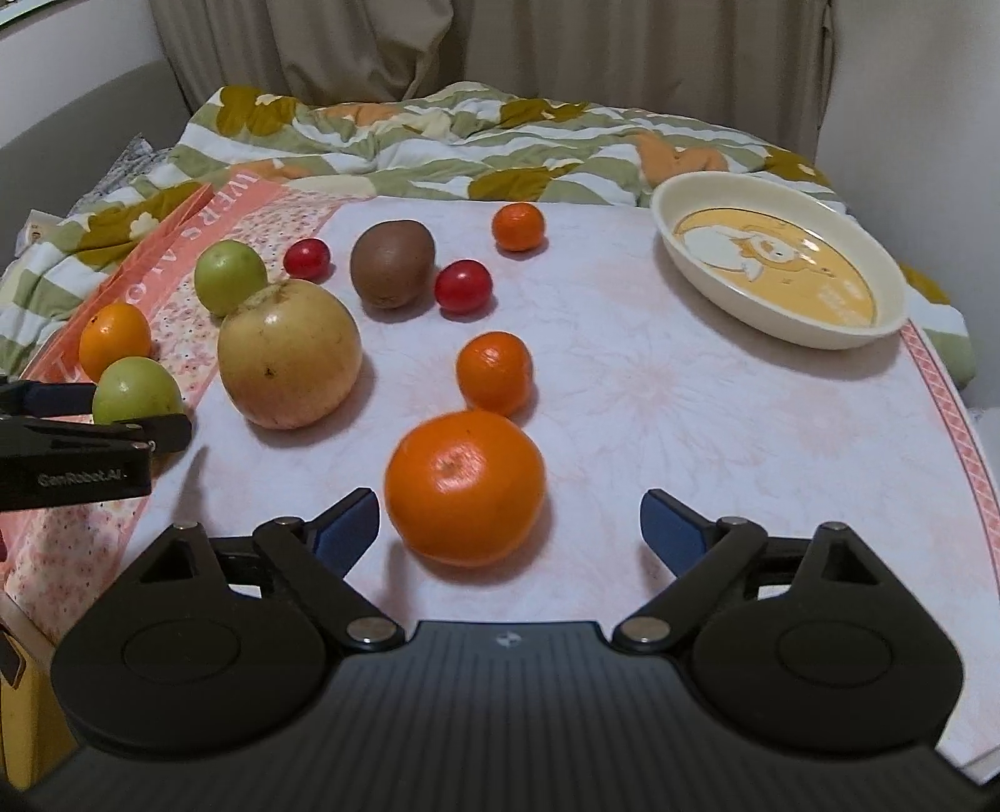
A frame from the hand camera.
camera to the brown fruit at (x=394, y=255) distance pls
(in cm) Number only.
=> 25.5
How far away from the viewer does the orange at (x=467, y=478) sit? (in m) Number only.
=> 0.149
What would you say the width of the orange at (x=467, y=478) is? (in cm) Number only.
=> 5.5
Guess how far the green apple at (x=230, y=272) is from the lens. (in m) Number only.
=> 0.256
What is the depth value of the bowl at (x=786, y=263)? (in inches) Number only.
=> 11.5
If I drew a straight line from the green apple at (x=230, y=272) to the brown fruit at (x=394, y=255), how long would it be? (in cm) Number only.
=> 11.3
